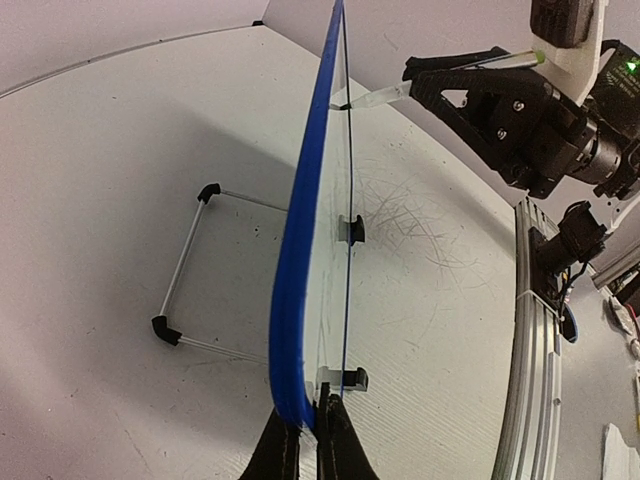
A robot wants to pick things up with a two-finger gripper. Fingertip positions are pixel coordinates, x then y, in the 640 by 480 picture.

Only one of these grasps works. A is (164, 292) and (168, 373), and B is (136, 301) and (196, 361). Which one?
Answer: B

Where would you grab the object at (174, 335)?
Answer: [[132, 305], [199, 357]]

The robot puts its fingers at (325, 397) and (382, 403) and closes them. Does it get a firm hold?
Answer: No

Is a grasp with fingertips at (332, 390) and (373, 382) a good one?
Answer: Yes

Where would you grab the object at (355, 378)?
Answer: [[322, 388], [381, 379]]

